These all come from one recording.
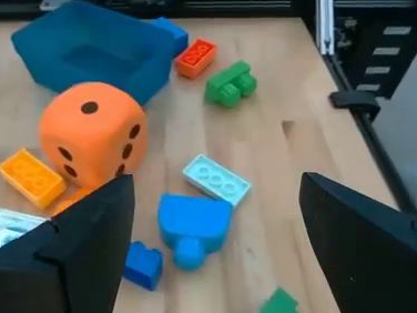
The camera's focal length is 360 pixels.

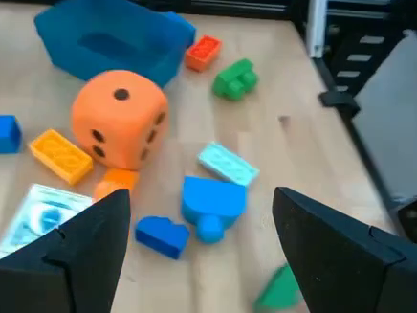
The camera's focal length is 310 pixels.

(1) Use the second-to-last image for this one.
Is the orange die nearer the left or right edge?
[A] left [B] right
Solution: [A] left
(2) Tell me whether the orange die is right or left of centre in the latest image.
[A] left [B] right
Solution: [A] left
